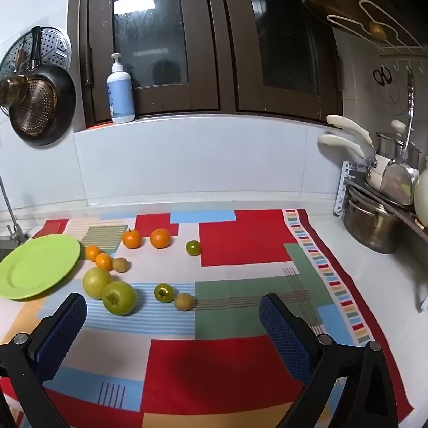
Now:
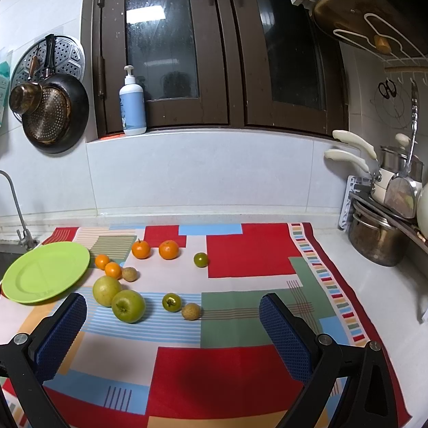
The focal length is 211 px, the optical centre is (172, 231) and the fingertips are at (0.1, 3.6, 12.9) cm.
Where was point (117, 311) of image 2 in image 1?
[108, 303]
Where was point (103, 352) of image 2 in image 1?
[95, 346]
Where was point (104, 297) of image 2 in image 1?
[94, 289]
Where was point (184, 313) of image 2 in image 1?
[176, 304]
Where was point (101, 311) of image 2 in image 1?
[92, 304]
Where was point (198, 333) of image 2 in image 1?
[192, 324]
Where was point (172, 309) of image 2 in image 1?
[164, 300]
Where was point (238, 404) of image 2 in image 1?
[235, 397]
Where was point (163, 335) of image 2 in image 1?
[157, 327]
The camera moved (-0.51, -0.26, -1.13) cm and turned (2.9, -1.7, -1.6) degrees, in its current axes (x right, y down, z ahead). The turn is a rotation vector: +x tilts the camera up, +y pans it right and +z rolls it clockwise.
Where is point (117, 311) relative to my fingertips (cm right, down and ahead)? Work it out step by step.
Match in image 1: (108, 303)
Lens distortion: small
With the camera's turn undone = (108, 303) rotated by (-2.9, 1.7, 1.6) degrees = (112, 313)
Shift in x = 112 - 117 = -5 px, too small to triangulate
Depth ≈ 27.7 cm
Right of the camera ≈ -7.8 cm
Down from the camera ≈ 11.3 cm
Offset = (right, down, depth) - fingertips = (-7.8, 11.3, 27.7) - (0.1, 3.6, 12.9) = (-7.9, 7.7, 14.8) cm
Would closing now pinch that exact spot? no
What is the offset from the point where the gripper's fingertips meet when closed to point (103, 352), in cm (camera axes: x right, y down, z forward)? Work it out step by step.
Match in image 1: (95, 346)
Lens distortion: too large to triangulate
Depth ≈ 24.2 cm
Right of the camera ≈ -9.5 cm
Down from the camera ≈ 16.4 cm
Offset = (right, down, depth) - fingertips = (-9.5, 16.4, 24.2) - (0.1, 3.6, 12.9) = (-9.6, 12.8, 11.3) cm
Would closing now pinch that exact spot? no
